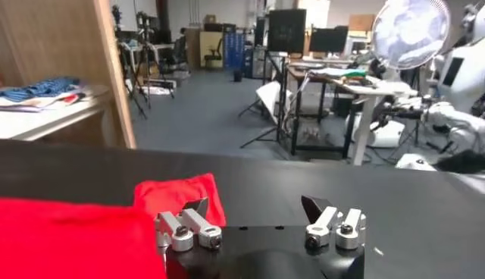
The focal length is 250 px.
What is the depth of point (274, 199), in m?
0.44
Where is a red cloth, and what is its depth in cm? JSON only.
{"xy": [161, 195], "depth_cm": 42.0}
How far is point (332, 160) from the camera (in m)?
2.27
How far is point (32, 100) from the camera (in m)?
0.88
